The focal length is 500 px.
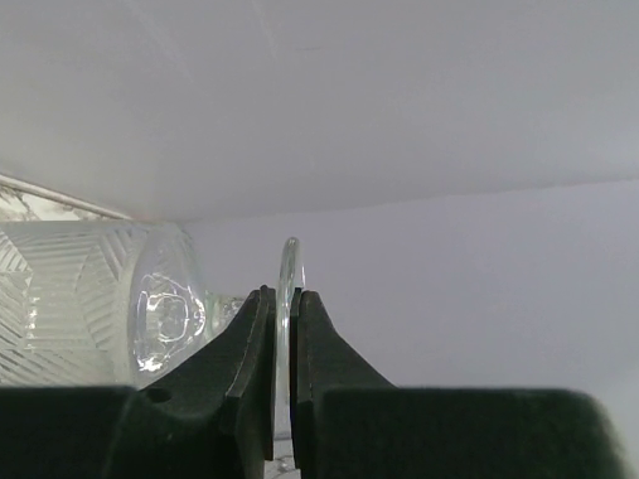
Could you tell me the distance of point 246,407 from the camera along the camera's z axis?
71 millimetres

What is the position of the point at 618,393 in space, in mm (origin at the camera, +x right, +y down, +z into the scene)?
(469, 242, 778)

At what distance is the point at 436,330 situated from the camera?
2.701 feet

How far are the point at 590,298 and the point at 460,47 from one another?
62.3 cm

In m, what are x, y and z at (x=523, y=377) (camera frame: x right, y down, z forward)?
(0.329, 0.222, 0.799)

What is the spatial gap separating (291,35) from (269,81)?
0.204ft

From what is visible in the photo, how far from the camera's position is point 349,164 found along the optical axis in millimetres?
597

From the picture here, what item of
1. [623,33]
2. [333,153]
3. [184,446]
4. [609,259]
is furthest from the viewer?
[609,259]

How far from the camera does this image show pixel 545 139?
566 mm

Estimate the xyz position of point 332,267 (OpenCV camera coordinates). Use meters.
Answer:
(0.021, 0.049, 0.853)

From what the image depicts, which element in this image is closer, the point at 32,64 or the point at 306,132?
the point at 32,64

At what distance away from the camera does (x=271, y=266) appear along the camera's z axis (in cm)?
86.5

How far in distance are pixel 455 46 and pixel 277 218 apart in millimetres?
575

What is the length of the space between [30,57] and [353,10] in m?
0.193

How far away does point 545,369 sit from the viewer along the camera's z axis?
0.796 metres

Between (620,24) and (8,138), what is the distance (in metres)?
0.465

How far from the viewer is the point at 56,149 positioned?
44.1 centimetres

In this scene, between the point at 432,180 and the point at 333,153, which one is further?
the point at 432,180

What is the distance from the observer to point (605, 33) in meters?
0.329

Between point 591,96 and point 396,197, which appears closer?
point 591,96

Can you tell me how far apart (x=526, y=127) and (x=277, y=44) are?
1.063ft

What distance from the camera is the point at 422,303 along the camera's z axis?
831 mm

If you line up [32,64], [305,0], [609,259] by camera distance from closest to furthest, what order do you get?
[305,0] → [32,64] → [609,259]
